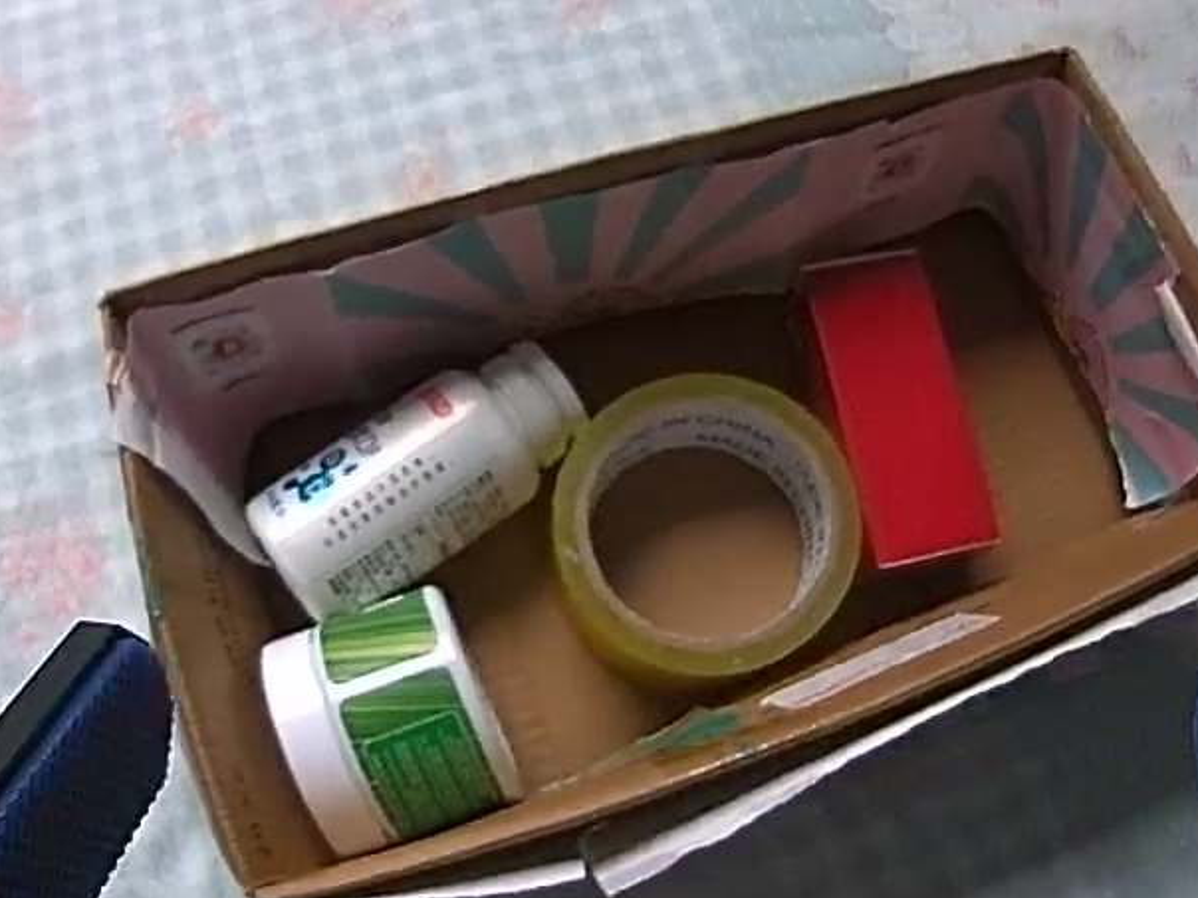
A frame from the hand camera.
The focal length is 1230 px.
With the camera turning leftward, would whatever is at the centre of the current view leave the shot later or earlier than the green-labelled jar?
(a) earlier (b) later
(a) earlier
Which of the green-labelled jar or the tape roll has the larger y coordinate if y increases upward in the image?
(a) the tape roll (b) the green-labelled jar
(a) the tape roll
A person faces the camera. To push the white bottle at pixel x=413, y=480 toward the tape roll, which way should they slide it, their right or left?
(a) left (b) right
(a) left
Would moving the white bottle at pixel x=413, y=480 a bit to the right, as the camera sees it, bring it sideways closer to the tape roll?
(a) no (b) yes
(b) yes
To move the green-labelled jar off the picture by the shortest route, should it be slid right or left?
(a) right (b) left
(b) left
